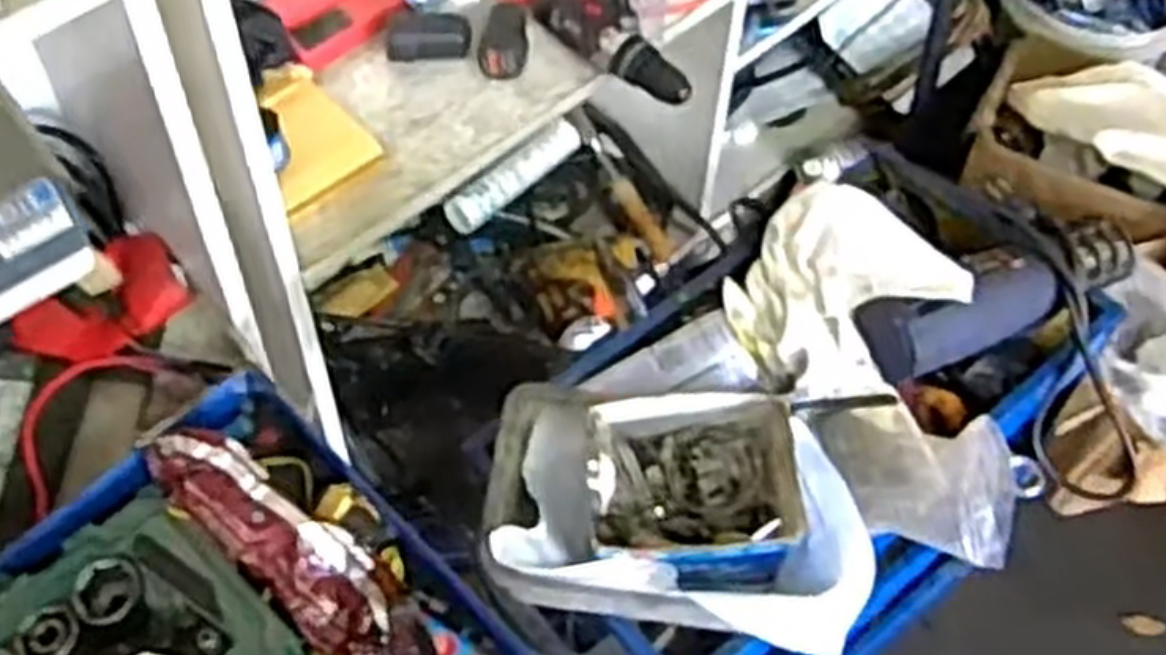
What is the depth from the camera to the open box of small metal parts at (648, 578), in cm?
84.0
